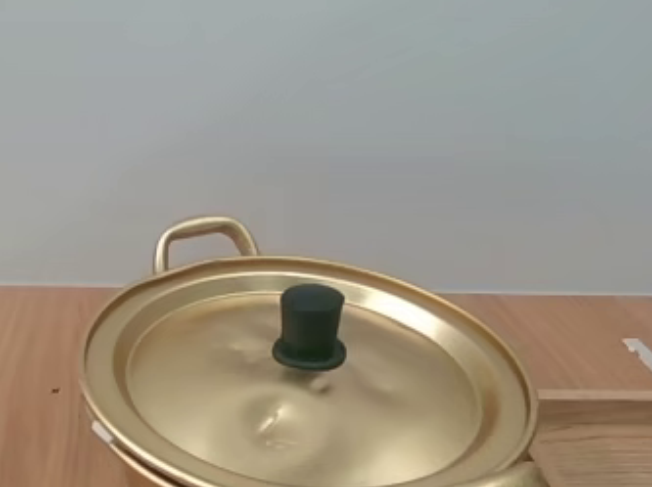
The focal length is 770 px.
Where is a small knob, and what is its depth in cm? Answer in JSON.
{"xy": [312, 325], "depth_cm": 27.3}
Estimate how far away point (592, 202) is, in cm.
48.3
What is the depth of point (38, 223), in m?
0.470
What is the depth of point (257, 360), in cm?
28.6
